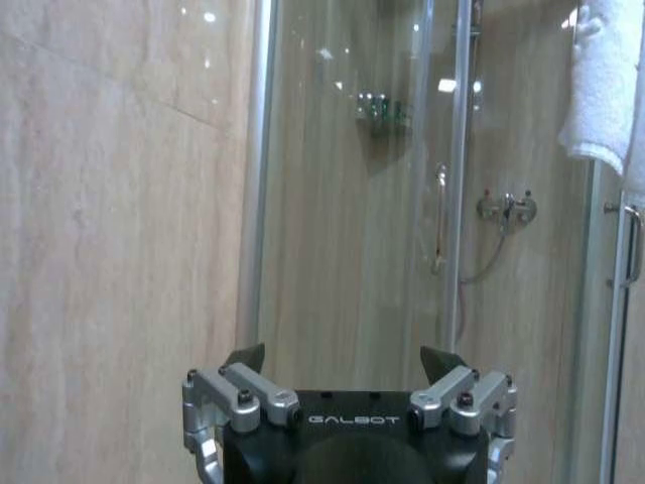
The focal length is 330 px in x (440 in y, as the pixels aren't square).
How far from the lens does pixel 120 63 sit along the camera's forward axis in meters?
0.499

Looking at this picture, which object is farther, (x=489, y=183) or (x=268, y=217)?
(x=489, y=183)

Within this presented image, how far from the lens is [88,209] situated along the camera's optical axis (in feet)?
1.543

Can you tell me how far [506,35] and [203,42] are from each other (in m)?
1.156

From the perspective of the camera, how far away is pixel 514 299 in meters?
1.237

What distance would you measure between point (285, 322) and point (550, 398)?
103.4 cm

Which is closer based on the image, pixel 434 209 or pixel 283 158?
pixel 434 209

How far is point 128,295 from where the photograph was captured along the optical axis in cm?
53.1

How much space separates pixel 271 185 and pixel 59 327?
43.8cm

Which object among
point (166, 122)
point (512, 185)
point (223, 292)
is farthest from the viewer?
point (512, 185)

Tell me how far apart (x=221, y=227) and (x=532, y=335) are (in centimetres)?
114.1

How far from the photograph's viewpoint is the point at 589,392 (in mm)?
1064

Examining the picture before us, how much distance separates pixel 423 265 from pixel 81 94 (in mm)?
574

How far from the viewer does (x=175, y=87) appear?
58.4cm

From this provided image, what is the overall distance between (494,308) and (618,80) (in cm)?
86.0

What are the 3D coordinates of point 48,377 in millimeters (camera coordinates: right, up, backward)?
(-371, -132, -441)

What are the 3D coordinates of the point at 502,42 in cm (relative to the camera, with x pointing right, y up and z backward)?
(67.6, 58.4, -125.7)

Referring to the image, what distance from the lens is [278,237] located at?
30.33 inches

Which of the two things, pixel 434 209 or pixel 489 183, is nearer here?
pixel 434 209

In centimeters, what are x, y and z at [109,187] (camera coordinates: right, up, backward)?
(-32.6, 6.7, -49.5)

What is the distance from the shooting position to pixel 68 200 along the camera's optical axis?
1.470ft

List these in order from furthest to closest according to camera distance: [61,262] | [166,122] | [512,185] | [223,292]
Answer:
[512,185] > [223,292] > [166,122] > [61,262]

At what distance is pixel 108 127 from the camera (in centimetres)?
48.9
